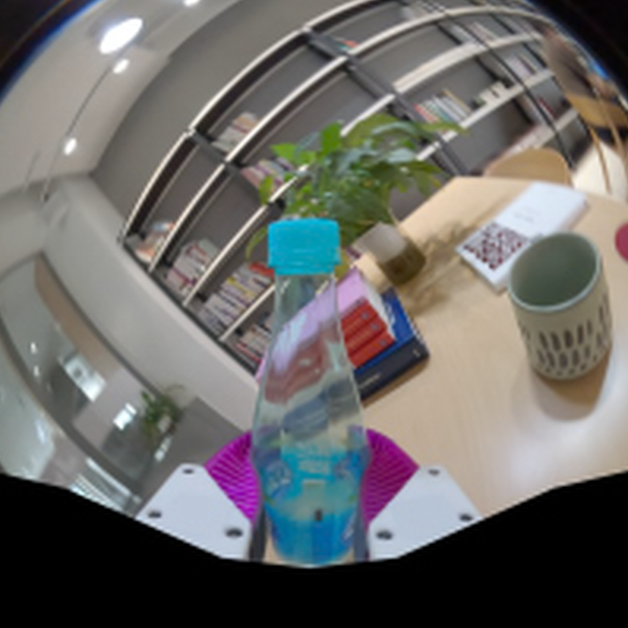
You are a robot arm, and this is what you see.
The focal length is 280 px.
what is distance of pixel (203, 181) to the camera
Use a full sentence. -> The estimated depth of pixel (203, 181) from the camera is 1.81 meters.
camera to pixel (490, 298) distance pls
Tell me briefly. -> The depth at pixel (490, 298) is 0.31 meters.
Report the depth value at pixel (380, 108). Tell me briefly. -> Measured from the camera, pixel (380, 108) is 1.41 meters away.
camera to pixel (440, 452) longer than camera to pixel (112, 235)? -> No
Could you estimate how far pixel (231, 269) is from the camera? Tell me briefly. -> Along the camera's viewing axis, pixel (231, 269) is 2.10 meters out.
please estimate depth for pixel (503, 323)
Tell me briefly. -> The z-distance from the camera to pixel (503, 323) is 0.26 meters.
